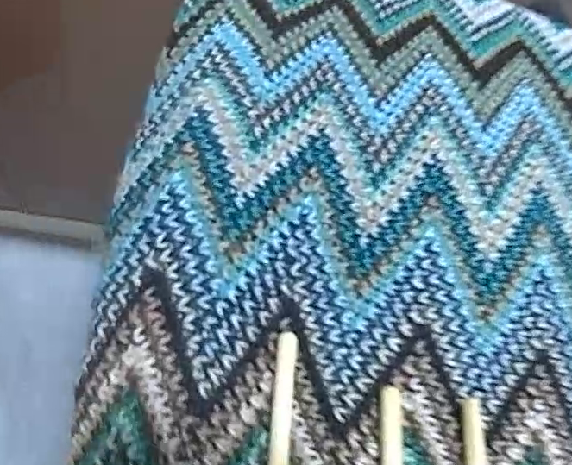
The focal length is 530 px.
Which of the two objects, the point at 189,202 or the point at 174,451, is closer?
the point at 174,451

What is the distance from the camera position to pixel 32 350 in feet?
2.056

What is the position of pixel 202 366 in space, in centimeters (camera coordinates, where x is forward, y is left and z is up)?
(13.8, 2.3, -3.4)

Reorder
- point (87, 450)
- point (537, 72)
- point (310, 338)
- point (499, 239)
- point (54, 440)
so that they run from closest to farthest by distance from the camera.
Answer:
1. point (87, 450)
2. point (310, 338)
3. point (499, 239)
4. point (537, 72)
5. point (54, 440)

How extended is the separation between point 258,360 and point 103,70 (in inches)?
12.52

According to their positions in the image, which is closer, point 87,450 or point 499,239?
point 87,450

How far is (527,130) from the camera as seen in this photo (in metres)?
0.202

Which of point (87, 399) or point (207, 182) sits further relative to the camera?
point (207, 182)

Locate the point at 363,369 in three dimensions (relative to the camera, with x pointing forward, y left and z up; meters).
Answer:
(0.150, -0.022, -0.040)

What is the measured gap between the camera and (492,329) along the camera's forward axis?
15.8cm

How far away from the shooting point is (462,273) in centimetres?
16.7

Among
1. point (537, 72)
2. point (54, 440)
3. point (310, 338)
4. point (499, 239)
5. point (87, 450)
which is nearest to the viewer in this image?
point (87, 450)

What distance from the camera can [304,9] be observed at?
0.723ft

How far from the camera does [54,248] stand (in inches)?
27.08

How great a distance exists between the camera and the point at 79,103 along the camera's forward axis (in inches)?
16.51

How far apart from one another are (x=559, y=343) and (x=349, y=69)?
13.2cm

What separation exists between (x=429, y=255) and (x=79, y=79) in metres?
0.340

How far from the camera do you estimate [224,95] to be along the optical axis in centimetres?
18.5

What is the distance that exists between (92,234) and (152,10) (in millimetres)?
377

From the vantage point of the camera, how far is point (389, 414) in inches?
5.61

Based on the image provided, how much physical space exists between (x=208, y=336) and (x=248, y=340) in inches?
0.46

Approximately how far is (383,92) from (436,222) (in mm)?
60

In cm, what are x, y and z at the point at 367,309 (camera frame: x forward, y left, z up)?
(15.9, -2.5, -2.3)
